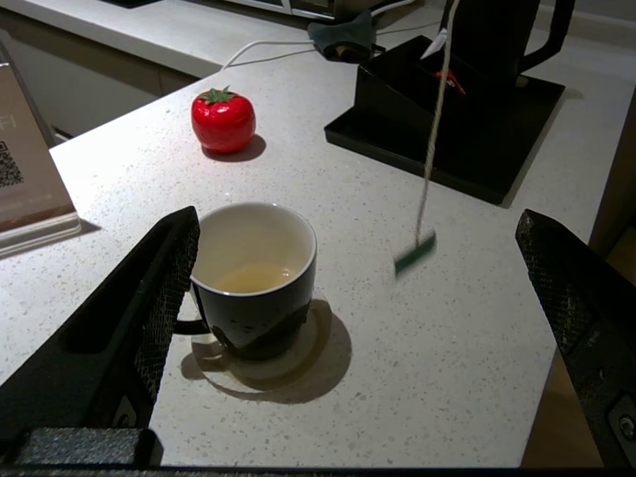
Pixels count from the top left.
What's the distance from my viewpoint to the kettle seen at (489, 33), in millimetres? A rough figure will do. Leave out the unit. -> 591
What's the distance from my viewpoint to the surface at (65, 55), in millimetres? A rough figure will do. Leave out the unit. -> 1053
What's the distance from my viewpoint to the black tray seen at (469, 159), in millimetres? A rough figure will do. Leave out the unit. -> 537
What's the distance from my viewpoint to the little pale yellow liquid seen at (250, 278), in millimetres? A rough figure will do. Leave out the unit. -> 348
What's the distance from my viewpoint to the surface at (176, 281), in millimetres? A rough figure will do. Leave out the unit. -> 110
